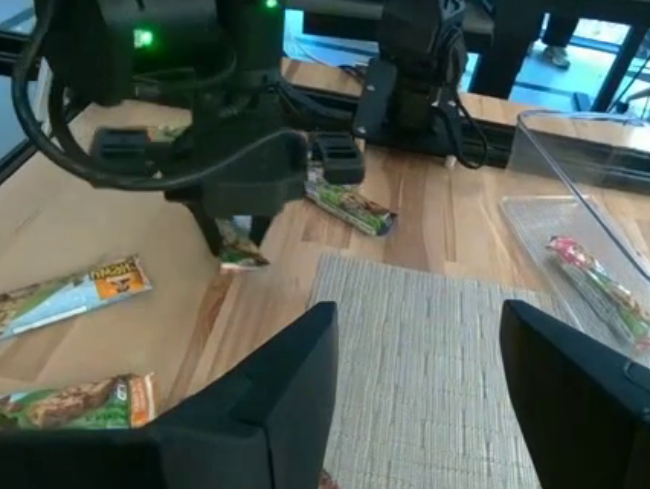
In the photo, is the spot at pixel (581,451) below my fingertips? yes
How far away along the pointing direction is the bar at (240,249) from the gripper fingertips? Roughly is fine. 26 cm
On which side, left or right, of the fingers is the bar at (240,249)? left
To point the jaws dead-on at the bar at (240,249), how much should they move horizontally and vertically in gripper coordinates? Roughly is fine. left: 12 cm / down: 9 cm
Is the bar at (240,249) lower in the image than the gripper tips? no
